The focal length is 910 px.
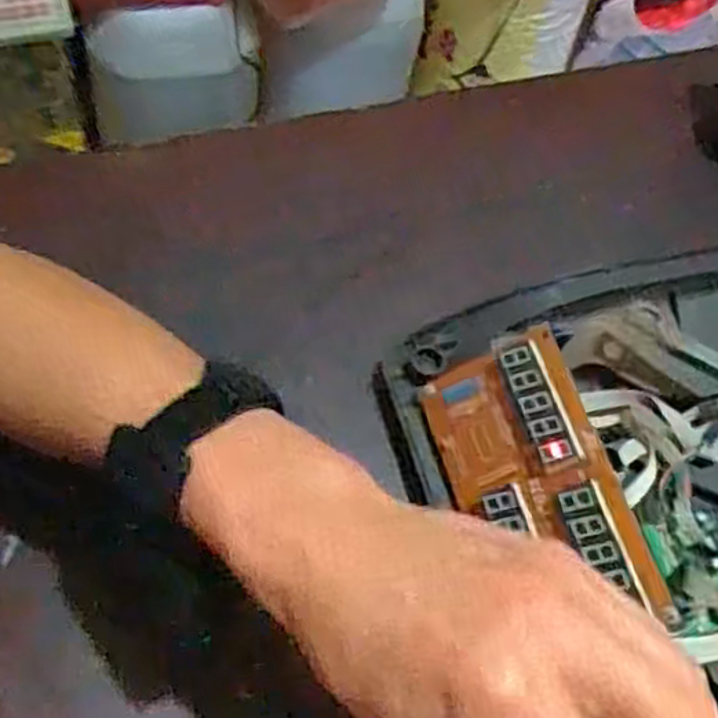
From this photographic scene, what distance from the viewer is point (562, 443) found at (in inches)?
17.28

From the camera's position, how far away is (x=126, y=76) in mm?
1145

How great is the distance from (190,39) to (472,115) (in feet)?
1.857

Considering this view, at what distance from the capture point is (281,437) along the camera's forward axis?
0.331 meters

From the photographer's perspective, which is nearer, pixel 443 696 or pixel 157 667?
pixel 443 696

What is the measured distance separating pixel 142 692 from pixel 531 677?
23.6 centimetres

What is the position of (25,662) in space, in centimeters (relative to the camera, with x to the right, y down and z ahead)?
(-15.8, 14.3, 42.5)

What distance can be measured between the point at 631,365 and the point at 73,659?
1.058ft

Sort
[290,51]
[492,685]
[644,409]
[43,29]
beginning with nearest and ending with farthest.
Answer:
1. [492,685]
2. [644,409]
3. [43,29]
4. [290,51]

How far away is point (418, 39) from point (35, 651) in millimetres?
1045

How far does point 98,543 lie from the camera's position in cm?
44.2

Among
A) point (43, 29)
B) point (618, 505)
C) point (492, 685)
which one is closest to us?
point (492, 685)

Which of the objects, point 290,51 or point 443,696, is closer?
point 443,696

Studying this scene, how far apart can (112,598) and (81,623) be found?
18mm

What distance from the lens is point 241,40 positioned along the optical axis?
1.114 meters

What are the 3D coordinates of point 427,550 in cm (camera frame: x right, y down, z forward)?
(2.2, 6.1, 29.7)

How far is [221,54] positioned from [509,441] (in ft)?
2.682

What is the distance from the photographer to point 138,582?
0.437 metres

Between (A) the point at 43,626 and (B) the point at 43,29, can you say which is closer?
(A) the point at 43,626

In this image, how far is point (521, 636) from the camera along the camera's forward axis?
256 millimetres

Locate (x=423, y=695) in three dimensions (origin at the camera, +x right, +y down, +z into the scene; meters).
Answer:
(0.018, 0.095, 0.263)

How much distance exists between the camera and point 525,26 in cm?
121.9

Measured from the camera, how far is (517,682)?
25.2cm
